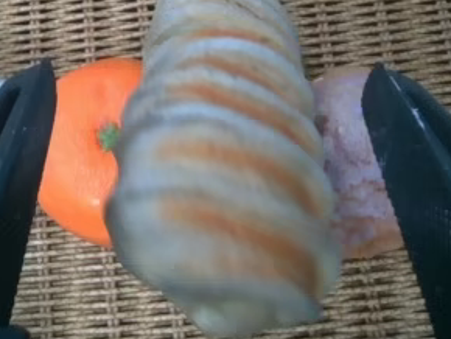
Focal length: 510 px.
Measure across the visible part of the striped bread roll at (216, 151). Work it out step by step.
Physical size ≈ 6.0 cm
Endpoints: (122, 170), (319, 132)
Size in the image = sqrt((319 - 122)^2 + (170 - 132)^2) = 201 px
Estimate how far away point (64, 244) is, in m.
0.232
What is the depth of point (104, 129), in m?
0.184
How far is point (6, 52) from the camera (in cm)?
25.8
